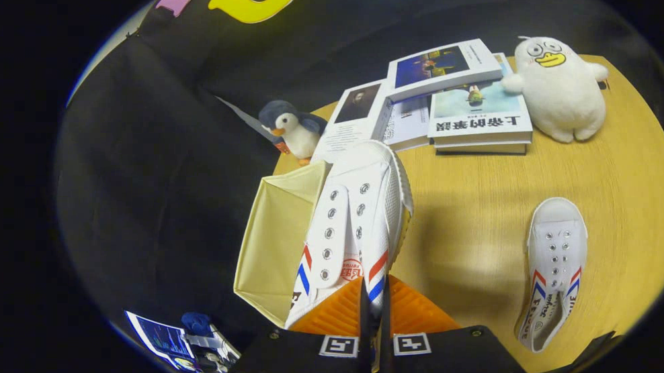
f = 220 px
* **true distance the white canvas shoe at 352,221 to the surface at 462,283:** 23.5 cm
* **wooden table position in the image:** 476,228
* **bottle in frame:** false
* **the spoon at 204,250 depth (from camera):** not in view
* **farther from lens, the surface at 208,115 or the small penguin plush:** the surface at 208,115
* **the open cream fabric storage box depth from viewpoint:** 43.2 cm
